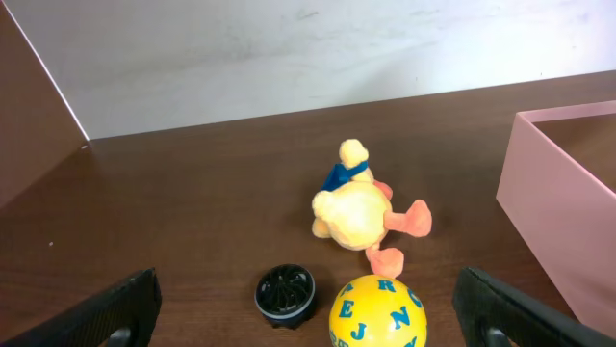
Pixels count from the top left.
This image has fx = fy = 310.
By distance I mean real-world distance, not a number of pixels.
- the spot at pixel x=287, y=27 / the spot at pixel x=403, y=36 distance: 203 mm
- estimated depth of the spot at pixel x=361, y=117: 563 mm
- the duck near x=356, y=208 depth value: 287 mm
